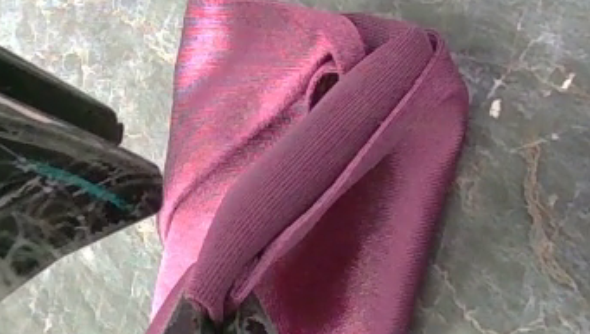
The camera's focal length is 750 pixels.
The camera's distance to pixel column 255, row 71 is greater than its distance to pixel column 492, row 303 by 3 cm.
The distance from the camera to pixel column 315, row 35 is 18 cm.
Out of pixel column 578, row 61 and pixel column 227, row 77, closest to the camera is pixel column 578, row 61.
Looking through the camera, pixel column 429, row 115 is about 16 cm away.
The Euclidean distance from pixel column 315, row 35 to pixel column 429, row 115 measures 3 cm.
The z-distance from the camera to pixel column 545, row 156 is 15 cm.
